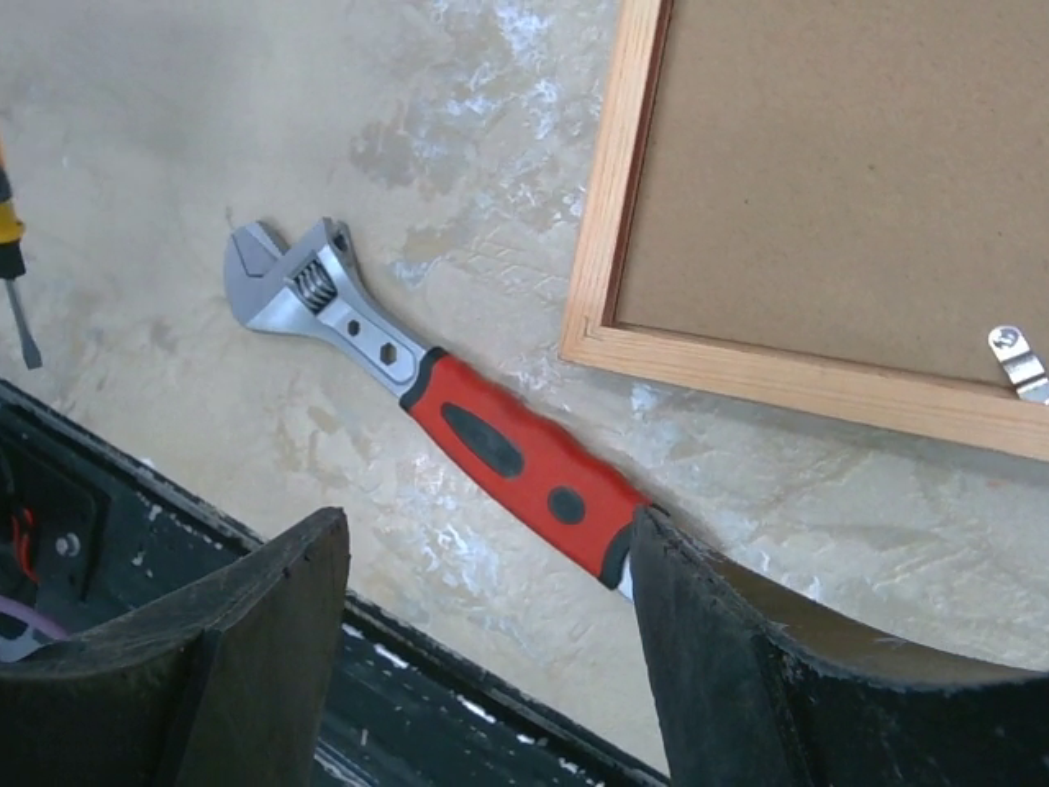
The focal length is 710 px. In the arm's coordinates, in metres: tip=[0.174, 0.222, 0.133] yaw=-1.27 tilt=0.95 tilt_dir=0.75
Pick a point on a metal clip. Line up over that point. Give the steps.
Metal clip: at (1020, 361)
Where the gripper would land: (661, 483)
Error right in the picture ≈ 0.101 m
Error up in the picture ≈ 0.038 m
Picture right, in the arm's axes = (cos(yaw), sin(yaw)) = (cos(-1.27), sin(-1.27)) = (0.296, -0.955)
Picture up, in the arm's axes = (-sin(yaw), cos(yaw)) = (0.955, 0.296)
Move = error right · picture right + error up · picture up = 0.101 · (0.296, -0.955) + 0.038 · (0.955, 0.296) = (0.066, -0.085) m
Goal = tip + move = (0.174, 0.222) + (0.066, -0.085) = (0.240, 0.137) m
Length of the move = √(0.066² + (-0.085)²) = 0.108 m
Already lined up (within 0.02 m)? 0.108 ≥ 0.02, so no
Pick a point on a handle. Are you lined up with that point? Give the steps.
Handle: at (566, 492)
Where the gripper would land: (661, 483)
Error right in the picture ≈ -0.028 m
Error up in the picture ≈ -0.003 m
Picture right, in the arm's axes = (cos(yaw), sin(yaw)) = (cos(-1.27), sin(-1.27)) = (0.296, -0.955)
Picture up, in the arm's axes = (-sin(yaw), cos(yaw)) = (0.955, 0.296)
Move = error right · picture right + error up · picture up = -0.028 · (0.296, -0.955) + (-0.003) · (0.955, 0.296) = (-0.011, 0.026) m
Goal = tip + move = (0.174, 0.222) + (-0.011, 0.026) = (0.163, 0.248) m
Length of the move = √((-0.011)² + 0.026²) = 0.028 m
Lined up (within 0.02 m)? 0.028 ≥ 0.02, so no
